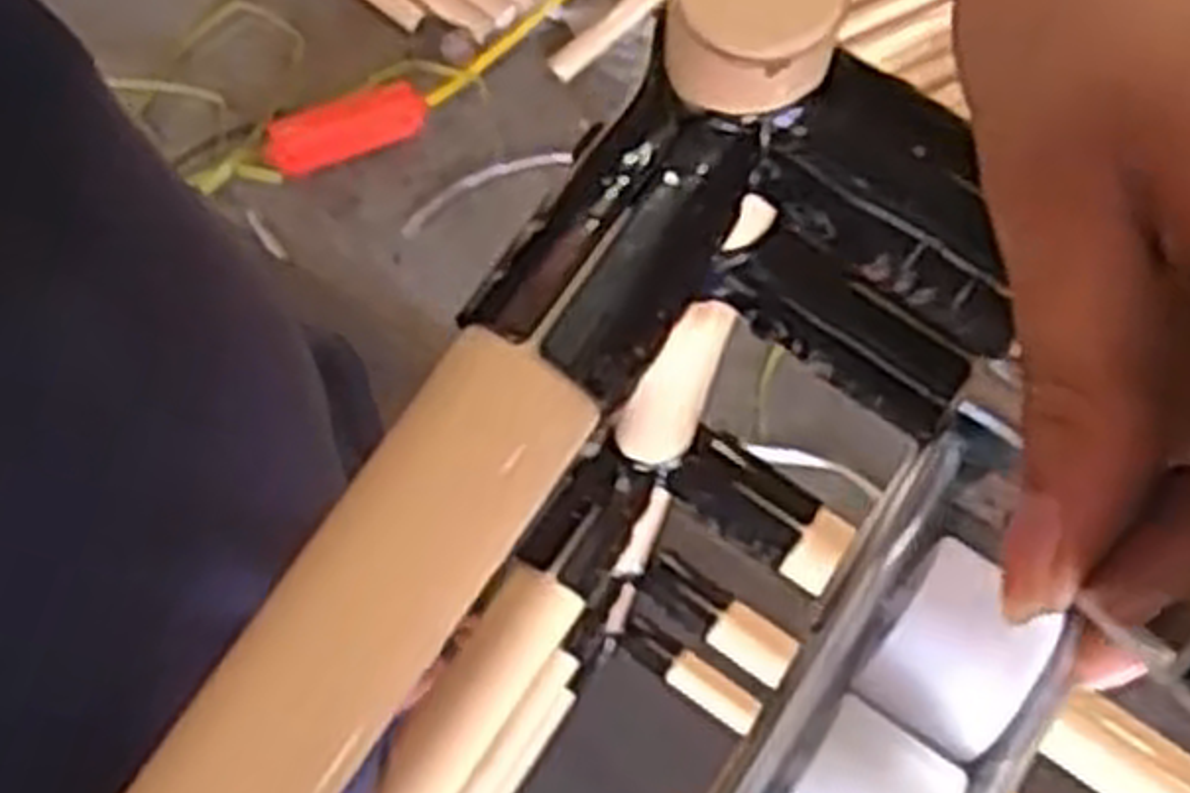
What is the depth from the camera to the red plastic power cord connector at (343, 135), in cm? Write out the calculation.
Edges: (260, 158), (427, 100)
Real size across the line of sight ≈ 18.3 cm
Apparent size = √((427 − 260)² + (158 − 100)²) = 177 px
Focal length ≈ 1520 px
Depth = focal length × real size / apparent size = 1520 × 18.3 / 177 = 157.2 cm
